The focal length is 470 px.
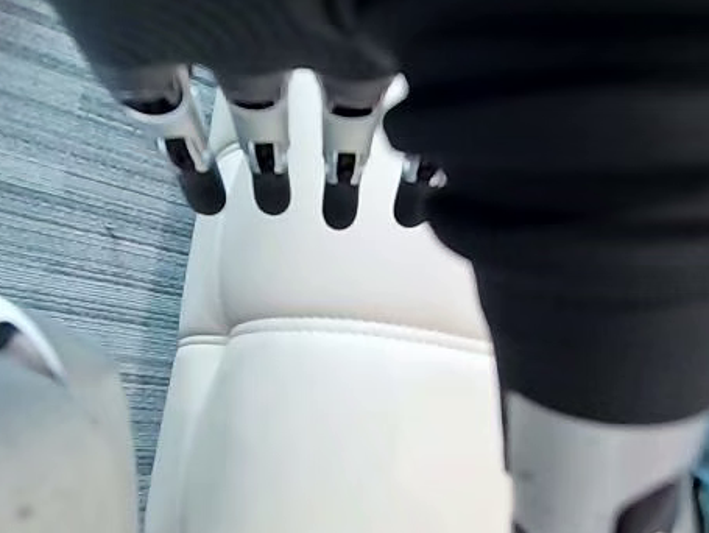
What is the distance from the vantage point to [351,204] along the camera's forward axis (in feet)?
0.576

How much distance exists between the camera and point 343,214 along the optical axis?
0.178 m

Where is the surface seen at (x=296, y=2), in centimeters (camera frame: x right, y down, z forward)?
(-0.7, -3.3, 6.3)

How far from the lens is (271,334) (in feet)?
0.930

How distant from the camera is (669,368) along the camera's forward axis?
0.055 meters

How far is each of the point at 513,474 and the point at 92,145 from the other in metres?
0.633

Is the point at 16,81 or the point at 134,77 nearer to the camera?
the point at 134,77

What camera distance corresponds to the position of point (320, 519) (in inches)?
9.57

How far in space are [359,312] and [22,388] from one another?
172 mm

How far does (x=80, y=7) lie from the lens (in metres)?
0.072

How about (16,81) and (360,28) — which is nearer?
(360,28)

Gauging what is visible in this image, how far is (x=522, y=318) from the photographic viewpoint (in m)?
0.061

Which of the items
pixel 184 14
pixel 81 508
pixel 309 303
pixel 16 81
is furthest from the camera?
pixel 16 81

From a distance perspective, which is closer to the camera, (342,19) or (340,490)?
(342,19)

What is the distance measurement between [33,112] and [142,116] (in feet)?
1.811

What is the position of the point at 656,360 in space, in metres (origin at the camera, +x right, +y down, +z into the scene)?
(0.035, 0.011, 0.055)

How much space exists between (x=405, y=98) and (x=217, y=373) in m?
0.297

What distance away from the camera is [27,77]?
1.823ft

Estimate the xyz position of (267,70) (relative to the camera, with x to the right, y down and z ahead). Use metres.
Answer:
(-0.015, -0.032, 0.082)

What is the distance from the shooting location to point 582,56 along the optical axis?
47 millimetres

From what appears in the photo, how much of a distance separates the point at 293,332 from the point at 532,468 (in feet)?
0.723

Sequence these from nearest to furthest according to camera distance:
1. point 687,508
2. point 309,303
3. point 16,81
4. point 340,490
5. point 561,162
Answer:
point 561,162
point 340,490
point 309,303
point 687,508
point 16,81
